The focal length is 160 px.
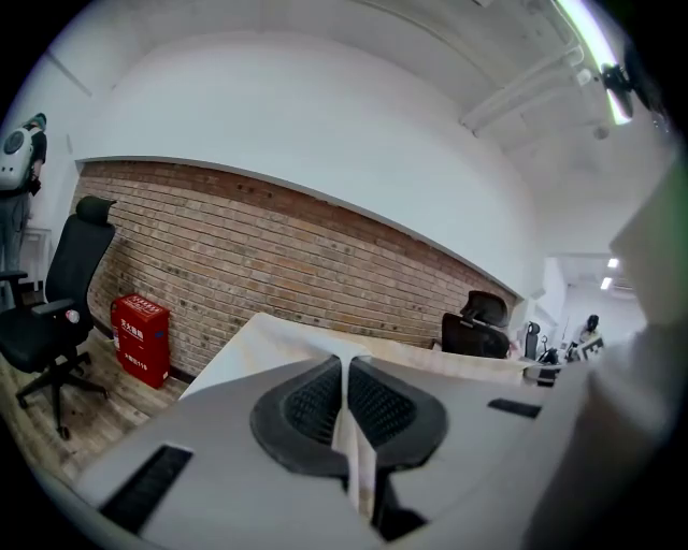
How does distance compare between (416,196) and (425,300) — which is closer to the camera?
(416,196)

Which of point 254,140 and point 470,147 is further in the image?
point 470,147

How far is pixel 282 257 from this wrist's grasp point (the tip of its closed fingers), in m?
0.874

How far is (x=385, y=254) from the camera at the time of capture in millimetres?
1050

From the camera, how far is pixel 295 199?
88.6 centimetres

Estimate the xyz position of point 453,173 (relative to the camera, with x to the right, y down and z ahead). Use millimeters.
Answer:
(857, -785, 1001)

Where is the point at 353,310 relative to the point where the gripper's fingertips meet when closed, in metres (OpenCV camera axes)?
(0.057, 0.184, 0.912)

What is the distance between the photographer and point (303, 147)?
0.740m

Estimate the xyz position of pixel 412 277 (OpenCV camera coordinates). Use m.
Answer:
(0.500, 0.027, 1.118)

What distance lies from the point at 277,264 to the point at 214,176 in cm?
69.7

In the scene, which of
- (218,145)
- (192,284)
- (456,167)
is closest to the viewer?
(218,145)

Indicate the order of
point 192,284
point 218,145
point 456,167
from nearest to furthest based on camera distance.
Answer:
point 218,145 → point 192,284 → point 456,167

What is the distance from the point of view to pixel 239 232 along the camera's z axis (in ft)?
2.700

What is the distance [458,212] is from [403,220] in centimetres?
53.7

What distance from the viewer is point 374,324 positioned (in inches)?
42.06

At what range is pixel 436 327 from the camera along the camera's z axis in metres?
1.223

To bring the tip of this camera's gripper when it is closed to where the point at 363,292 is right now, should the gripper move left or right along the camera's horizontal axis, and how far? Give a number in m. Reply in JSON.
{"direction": "right", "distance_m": 0.127}

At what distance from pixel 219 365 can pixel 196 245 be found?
0.817m

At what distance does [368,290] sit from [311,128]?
1048mm

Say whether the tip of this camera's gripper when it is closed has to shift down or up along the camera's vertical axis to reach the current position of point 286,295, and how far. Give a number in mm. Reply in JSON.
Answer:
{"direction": "down", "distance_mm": 75}

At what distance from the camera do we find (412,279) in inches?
44.06

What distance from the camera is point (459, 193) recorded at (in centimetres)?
102.5

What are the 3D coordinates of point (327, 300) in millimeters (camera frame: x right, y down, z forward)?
(-95, 160, 976)

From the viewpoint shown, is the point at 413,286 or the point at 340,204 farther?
the point at 413,286

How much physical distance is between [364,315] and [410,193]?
834 millimetres

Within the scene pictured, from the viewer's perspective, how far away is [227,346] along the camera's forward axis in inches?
16.02

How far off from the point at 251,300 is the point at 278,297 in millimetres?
167
